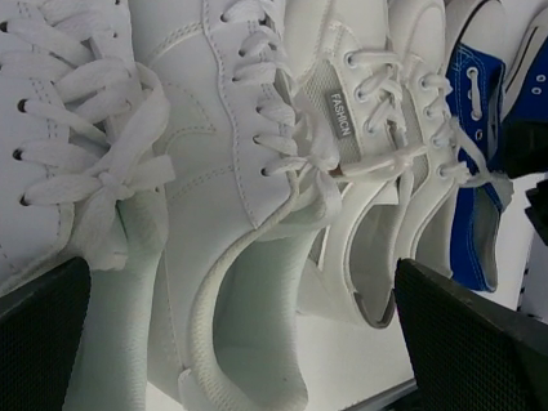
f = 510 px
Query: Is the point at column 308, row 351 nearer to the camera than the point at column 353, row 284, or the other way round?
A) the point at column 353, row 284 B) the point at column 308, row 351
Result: A
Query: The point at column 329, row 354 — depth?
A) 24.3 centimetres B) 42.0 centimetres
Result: B
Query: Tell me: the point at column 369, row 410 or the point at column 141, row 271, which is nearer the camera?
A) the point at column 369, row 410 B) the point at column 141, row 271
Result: B
